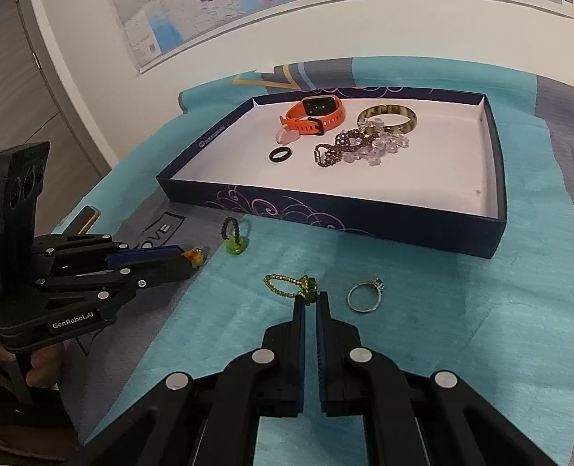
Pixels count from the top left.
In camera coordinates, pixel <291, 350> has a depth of 8 cm.
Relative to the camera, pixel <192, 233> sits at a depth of 23 cm.
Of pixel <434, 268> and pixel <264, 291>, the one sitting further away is pixel <264, 291>.
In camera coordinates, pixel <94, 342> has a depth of 17 cm.
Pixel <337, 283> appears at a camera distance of 15 cm.
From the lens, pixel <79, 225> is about 32 cm away.
